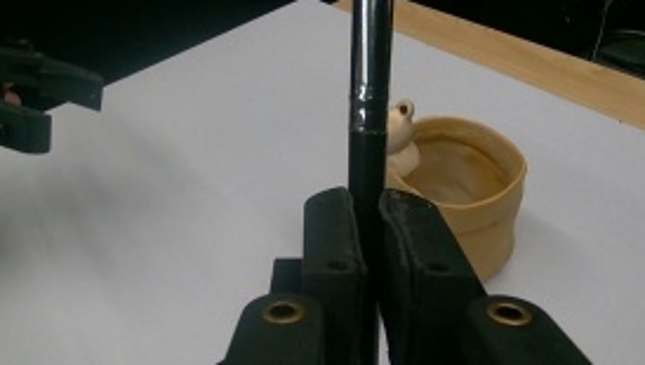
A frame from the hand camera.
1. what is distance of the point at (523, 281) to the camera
~29.7 cm.
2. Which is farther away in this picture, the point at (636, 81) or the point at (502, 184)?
The point at (636, 81).
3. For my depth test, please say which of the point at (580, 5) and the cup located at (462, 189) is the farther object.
The point at (580, 5).
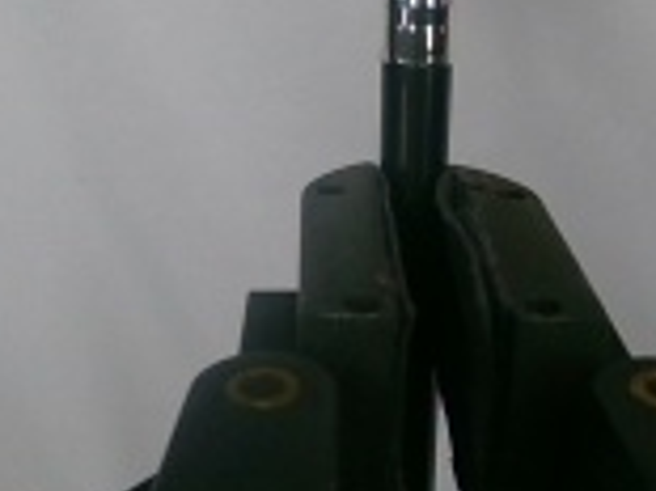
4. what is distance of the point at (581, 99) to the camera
~19.7 cm.
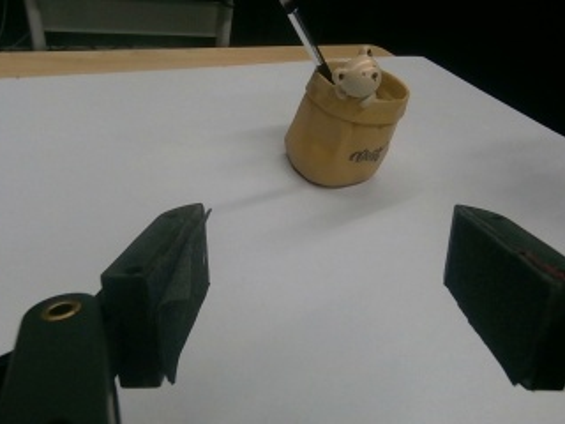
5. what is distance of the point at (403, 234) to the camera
~28.8 cm.
